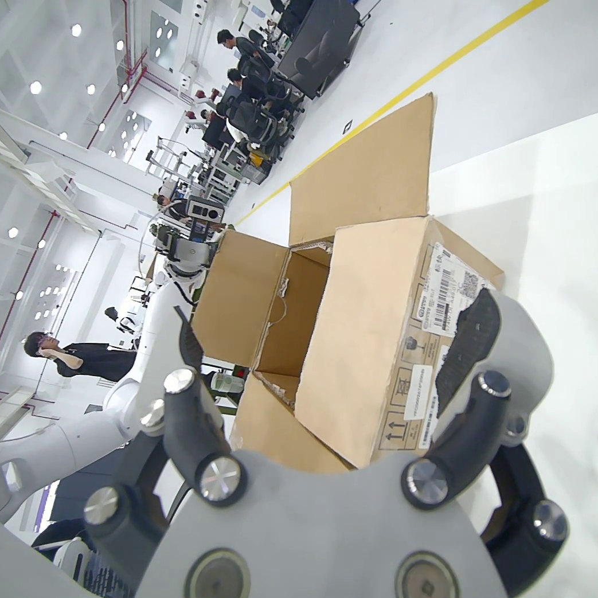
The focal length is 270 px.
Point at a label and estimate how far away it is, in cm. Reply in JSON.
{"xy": [416, 402], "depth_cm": 24.7}
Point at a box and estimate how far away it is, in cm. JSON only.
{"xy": [327, 316], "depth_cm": 30.8}
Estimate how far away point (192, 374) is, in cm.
8.0
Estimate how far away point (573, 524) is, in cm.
20.8
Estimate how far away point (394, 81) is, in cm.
211.3
